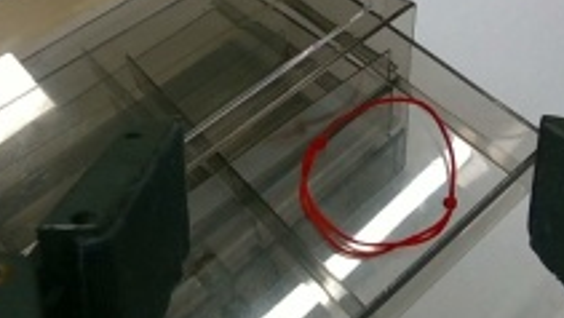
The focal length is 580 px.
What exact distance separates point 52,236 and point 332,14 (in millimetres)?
170

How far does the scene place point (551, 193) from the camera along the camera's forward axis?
0.091m

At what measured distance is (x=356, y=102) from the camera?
0.214 metres

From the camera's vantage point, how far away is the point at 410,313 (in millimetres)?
245

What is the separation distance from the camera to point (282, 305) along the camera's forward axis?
25.4cm

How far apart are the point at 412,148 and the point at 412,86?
0.090 metres

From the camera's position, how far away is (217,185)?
188mm

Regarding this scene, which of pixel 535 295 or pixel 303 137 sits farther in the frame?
pixel 535 295

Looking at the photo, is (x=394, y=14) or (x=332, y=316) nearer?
(x=394, y=14)

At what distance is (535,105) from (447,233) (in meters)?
0.178

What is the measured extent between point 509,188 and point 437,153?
133 mm

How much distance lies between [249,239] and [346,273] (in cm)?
6.6

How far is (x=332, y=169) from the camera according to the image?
0.764 ft

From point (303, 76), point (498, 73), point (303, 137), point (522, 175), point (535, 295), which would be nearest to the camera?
point (522, 175)

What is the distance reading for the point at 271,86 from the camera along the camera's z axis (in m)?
0.181

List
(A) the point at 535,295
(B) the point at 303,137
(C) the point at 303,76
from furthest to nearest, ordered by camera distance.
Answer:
(A) the point at 535,295 > (B) the point at 303,137 > (C) the point at 303,76

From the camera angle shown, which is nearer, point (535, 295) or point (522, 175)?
point (522, 175)

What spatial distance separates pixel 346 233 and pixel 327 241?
0.010 metres

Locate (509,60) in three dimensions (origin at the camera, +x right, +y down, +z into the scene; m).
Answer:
(0.129, -0.056, 0.319)

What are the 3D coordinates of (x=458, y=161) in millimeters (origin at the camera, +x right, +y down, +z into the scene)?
(88, 1, 284)

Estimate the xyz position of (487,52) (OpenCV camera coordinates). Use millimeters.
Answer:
(119, -61, 324)

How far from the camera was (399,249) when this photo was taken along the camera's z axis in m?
0.261

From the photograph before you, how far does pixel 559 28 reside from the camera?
328 millimetres
